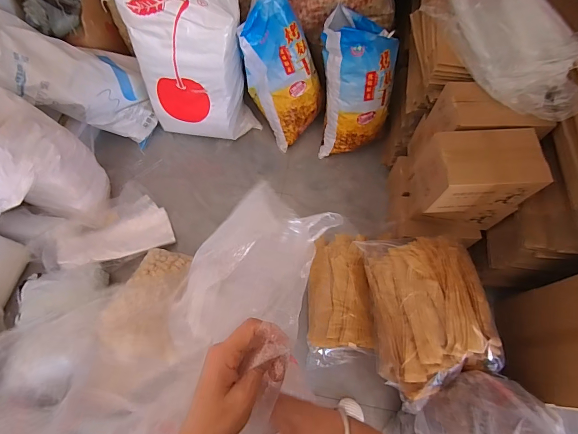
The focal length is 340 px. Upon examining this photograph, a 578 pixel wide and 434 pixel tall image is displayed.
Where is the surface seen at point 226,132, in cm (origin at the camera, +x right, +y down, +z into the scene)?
(-29.1, -38.5, 155.8)

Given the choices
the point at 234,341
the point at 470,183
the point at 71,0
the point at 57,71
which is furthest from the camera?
the point at 71,0

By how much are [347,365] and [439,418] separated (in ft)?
1.24

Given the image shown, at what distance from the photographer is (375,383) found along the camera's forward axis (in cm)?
129.5

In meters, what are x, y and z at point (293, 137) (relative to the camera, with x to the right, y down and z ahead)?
(0.015, -0.362, 1.572)

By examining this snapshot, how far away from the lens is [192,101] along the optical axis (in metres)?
1.39

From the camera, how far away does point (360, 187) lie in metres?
1.61

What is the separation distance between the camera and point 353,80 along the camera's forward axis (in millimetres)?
1337

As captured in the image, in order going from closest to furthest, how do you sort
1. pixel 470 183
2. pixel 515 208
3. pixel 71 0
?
1. pixel 470 183
2. pixel 515 208
3. pixel 71 0

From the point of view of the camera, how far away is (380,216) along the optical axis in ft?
5.34

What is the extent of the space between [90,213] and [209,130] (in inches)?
24.00

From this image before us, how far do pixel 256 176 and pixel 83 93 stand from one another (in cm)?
77.8

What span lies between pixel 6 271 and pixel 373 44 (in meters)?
1.58

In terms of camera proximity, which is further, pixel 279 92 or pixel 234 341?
pixel 279 92

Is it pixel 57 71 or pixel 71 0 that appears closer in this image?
pixel 57 71

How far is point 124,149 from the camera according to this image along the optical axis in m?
1.59

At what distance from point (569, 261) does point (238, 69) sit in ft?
4.24

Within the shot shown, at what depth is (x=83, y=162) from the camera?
4.075ft

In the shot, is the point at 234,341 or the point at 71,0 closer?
the point at 234,341

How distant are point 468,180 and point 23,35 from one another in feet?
5.07

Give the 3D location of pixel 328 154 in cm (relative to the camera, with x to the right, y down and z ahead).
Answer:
(17.5, -28.7, 159.2)

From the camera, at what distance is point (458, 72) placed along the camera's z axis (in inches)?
42.63

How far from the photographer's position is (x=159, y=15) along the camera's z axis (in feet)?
3.75
